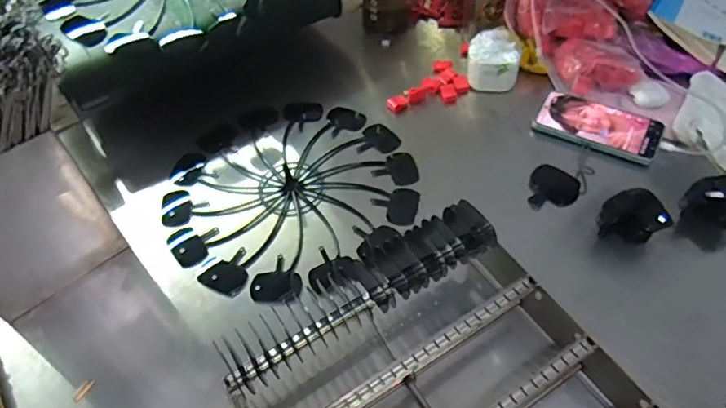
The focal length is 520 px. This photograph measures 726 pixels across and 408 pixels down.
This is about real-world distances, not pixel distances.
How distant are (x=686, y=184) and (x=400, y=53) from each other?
52.8 cm

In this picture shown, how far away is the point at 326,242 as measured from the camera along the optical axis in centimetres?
62.5

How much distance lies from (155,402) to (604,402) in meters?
0.648

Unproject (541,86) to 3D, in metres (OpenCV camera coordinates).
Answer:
(0.278, -0.184, 0.806)

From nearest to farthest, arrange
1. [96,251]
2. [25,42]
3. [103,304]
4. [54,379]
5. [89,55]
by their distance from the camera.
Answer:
1. [25,42]
2. [54,379]
3. [96,251]
4. [89,55]
5. [103,304]

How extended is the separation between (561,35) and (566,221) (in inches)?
12.10

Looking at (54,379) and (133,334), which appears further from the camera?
(133,334)

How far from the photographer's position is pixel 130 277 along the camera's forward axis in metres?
0.813

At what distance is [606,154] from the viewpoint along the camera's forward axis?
2.252ft

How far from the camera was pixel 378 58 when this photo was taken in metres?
0.955

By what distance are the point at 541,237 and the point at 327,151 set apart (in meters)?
0.310

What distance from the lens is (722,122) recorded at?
708mm

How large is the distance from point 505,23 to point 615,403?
23.22 inches

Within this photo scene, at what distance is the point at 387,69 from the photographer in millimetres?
974

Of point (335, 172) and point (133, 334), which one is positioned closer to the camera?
point (335, 172)

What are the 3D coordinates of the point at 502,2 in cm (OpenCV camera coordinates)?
(22.2, -32.2, 82.5)

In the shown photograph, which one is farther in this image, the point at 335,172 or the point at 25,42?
the point at 335,172

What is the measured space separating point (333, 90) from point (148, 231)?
486 millimetres

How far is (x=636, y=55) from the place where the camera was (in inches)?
30.58

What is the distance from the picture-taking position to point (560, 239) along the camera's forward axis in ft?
2.195

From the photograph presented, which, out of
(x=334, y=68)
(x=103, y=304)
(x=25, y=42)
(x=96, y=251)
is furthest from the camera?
(x=334, y=68)

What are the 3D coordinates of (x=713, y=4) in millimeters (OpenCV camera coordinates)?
(558, -318, 824)

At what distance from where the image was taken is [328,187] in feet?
2.244
